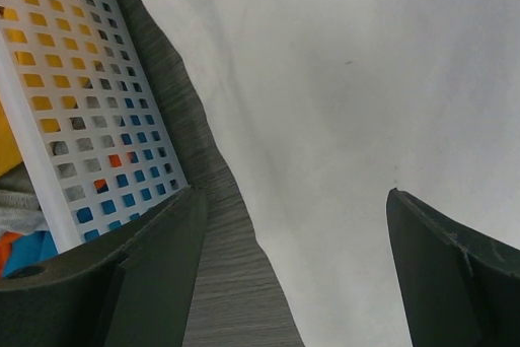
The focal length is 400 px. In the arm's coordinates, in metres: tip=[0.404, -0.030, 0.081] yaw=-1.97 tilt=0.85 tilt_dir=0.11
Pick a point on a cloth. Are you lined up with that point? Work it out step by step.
Cloth: at (433, 51)
Going straight down, the gripper lands at: (358, 167)
Gap right in the image ≈ 0.036 m
Gap up in the image ≈ 0.057 m
Image right, in the arm's axes = (cos(yaw), sin(yaw)) = (cos(-1.97), sin(-1.97)) = (-0.389, -0.921)
Image up, in the arm's axes = (-sin(yaw), cos(yaw)) = (0.921, -0.389)
Move = gap right × image right + gap up × image up = 0.036 × (-0.389, -0.921) + 0.057 × (0.921, -0.389) = (0.038, -0.055) m
New position = tip + move = (0.404, -0.030) + (0.038, -0.055) = (0.442, -0.085) m
Distance to move = √(0.038² + (-0.055)²) = 0.067 m
Lined up (within 0.02 m)? 0.067 ≥ 0.02, so no
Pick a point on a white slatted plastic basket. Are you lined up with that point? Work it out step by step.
White slatted plastic basket: at (62, 60)
Going straight down, the gripper lands at: (358, 167)
Gap right in the image ≈ -0.122 m
Gap up in the image ≈ 0.054 m
Image right, in the arm's axes = (cos(yaw), sin(yaw)) = (cos(-1.97), sin(-1.97)) = (-0.389, -0.921)
Image up, in the arm's axes = (-sin(yaw), cos(yaw)) = (0.921, -0.389)
Move = gap right × image right + gap up × image up = -0.122 × (-0.389, -0.921) + 0.054 × (0.921, -0.389) = (0.097, 0.091) m
New position = tip + move = (0.404, -0.030) + (0.097, 0.091) = (0.501, 0.061) m
Distance to move = √(0.097² + 0.091²) = 0.133 m
Lined up (within 0.02 m)? 0.133 ≥ 0.02, so no
